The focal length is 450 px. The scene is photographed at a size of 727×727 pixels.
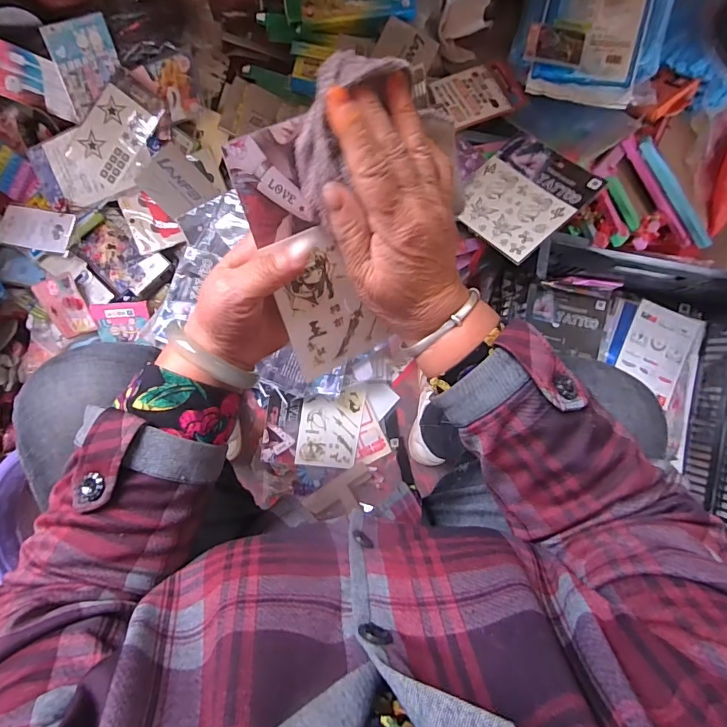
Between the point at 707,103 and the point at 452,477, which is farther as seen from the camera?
the point at 707,103

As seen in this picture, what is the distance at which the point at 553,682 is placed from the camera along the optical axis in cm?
19.6

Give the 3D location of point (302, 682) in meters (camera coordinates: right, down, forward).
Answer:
(-0.030, 0.153, 0.210)

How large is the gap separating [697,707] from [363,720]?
132 millimetres

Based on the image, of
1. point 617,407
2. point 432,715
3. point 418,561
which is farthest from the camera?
point 617,407

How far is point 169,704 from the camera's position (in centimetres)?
20.2

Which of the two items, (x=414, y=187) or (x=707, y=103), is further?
(x=707, y=103)

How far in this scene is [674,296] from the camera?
2.723 ft

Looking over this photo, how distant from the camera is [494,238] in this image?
677 millimetres

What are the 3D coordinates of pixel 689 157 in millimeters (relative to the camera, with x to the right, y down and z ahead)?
(537, -341, 784)

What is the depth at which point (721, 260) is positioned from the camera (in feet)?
2.99

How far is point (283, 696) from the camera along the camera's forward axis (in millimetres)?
199

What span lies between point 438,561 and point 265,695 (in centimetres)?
13.7

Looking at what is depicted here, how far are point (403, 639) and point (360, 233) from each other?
8.75 inches

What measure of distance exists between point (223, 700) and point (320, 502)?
600 millimetres

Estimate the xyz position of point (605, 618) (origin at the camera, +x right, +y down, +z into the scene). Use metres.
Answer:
(0.126, 0.134, 0.242)

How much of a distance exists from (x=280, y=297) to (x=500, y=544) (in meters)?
0.22

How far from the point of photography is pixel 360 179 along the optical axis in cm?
24.4

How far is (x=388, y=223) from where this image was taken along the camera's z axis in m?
0.25

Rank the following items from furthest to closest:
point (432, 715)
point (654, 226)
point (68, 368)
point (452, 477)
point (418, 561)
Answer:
point (654, 226) → point (452, 477) → point (68, 368) → point (418, 561) → point (432, 715)

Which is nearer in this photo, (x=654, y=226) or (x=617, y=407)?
(x=617, y=407)

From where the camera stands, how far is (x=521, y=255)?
0.66 meters

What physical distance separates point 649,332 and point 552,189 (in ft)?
1.09
